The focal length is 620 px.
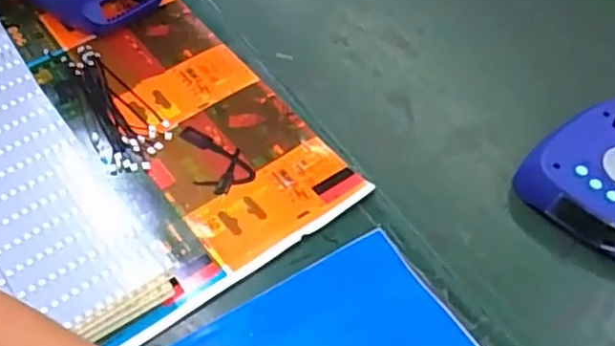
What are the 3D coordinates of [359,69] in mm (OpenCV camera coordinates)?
(57, -122, 752)

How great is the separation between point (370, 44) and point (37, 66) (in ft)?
1.30

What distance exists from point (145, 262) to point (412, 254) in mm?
251

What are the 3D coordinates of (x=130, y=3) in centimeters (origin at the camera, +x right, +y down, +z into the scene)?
(-21.9, -20.8, 74.3)

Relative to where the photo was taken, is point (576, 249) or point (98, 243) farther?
point (576, 249)

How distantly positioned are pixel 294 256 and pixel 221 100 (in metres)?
0.20

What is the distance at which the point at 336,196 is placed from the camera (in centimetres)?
63.0

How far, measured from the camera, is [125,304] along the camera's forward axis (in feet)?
1.74

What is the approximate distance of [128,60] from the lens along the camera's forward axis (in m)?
0.70

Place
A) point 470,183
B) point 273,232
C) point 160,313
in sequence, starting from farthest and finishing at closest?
point 470,183, point 273,232, point 160,313

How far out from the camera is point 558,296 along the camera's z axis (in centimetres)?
61.7

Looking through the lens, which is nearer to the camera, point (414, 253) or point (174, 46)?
point (414, 253)

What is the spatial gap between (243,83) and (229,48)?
0.06 metres

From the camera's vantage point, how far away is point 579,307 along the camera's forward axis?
608 millimetres

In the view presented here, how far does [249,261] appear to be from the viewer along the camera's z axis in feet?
1.91

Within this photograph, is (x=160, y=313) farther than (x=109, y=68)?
No

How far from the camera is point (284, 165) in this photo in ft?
2.12

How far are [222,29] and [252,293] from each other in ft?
1.15

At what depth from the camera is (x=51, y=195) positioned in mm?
592

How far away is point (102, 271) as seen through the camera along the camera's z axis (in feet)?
1.79

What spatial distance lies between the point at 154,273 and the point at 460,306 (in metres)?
0.28

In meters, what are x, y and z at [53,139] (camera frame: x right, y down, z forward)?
(-0.270, -0.036, 0.632)

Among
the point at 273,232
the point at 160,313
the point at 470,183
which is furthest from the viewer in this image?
the point at 470,183
